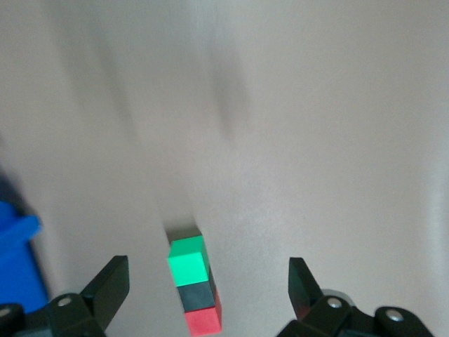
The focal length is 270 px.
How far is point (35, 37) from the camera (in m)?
0.245
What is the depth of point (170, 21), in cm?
24.4
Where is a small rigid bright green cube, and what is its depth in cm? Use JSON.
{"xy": [187, 259], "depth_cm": 25.9}
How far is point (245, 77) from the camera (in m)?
0.259
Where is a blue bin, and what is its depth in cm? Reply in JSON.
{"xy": [22, 287], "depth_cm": 25.7}
